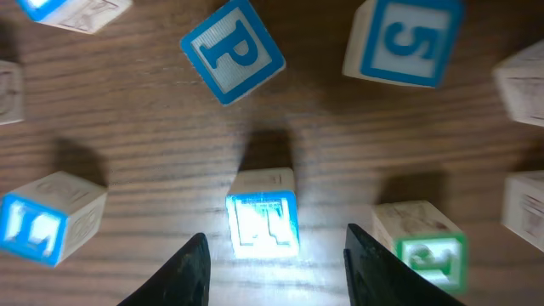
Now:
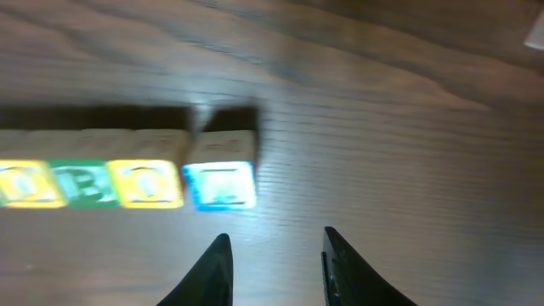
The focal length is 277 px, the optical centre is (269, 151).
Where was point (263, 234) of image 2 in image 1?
out of view
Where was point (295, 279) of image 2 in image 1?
out of view
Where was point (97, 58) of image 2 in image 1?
out of view
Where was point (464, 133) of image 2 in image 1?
out of view
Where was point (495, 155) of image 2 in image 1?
out of view
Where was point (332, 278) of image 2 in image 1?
on the gripper
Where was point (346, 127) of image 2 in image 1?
out of view
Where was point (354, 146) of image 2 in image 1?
out of view
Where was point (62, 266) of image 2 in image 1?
out of view
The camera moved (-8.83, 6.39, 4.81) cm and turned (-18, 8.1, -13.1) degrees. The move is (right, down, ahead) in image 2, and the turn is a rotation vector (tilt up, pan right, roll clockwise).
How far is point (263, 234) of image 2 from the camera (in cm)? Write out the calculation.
In image 1: out of view, so can't triangulate
Depth by eye ~ 19.3 cm
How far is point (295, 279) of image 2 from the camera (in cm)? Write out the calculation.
In image 1: out of view, so can't triangulate
Depth by eye ~ 22.1 cm
